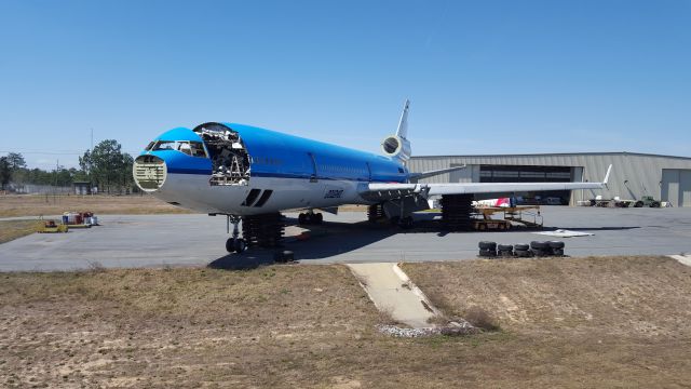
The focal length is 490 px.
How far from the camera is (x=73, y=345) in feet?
43.2

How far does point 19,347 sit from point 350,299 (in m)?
9.71

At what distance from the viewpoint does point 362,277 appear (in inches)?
761

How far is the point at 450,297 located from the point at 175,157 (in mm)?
11670

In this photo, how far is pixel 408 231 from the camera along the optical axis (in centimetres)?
3469

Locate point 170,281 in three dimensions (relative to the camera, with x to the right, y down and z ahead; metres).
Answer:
(-6.49, 3.21, 18.16)

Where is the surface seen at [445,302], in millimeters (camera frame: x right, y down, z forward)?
(3605, 3878, 17719)

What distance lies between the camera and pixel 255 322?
1516 cm

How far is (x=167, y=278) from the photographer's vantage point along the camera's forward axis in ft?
60.5

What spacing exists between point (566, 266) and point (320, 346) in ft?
42.4

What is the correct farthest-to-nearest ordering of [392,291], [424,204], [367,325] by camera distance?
[424,204]
[392,291]
[367,325]

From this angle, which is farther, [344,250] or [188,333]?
[344,250]

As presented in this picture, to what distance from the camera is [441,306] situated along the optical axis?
56.8ft

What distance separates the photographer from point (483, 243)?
22906 mm

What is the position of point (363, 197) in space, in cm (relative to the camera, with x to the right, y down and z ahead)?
(128, 19, 3531)

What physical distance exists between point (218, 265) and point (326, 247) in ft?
23.3

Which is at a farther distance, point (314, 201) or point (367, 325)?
point (314, 201)

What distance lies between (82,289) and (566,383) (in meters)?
15.5

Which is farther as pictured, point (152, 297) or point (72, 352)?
point (152, 297)

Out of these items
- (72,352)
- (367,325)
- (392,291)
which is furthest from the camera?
(392,291)

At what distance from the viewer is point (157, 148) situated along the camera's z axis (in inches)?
767

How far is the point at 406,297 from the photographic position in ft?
58.0

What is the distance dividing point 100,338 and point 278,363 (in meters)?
5.27
